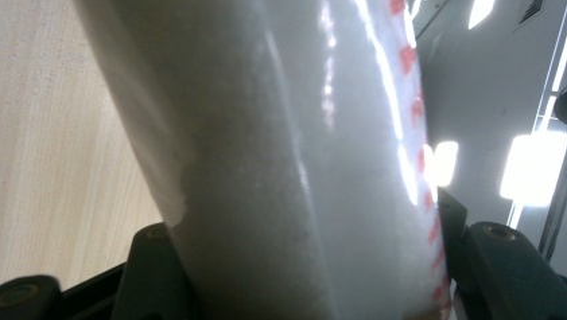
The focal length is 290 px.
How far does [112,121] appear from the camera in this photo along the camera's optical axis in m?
0.228

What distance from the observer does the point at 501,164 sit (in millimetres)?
1371

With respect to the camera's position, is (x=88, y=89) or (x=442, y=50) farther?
(x=442, y=50)

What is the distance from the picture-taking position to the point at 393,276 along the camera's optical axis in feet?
0.209

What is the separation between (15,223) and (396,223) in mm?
214

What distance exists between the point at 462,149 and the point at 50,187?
1.839 metres

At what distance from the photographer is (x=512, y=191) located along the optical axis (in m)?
1.253

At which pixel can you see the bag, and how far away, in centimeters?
(287, 160), 5.2 centimeters

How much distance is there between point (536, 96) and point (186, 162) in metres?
1.625

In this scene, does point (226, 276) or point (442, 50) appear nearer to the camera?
point (226, 276)

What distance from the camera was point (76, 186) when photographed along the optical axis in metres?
0.208

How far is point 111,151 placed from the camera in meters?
0.235

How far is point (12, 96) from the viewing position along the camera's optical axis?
15.2 cm

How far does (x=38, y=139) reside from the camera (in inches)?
6.74

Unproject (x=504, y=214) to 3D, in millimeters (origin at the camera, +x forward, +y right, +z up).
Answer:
(1329, 1007, -249)

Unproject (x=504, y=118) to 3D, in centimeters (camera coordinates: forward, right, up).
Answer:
(137.8, 104.5, 19.5)

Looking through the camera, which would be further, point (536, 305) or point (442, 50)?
point (442, 50)

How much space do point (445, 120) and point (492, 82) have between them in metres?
0.340
